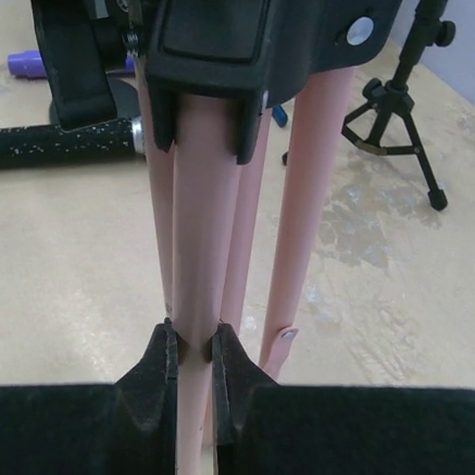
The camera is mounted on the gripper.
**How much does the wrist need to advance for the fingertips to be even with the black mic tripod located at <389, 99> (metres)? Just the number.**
0.331

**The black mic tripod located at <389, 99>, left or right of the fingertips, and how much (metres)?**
right by 0.187

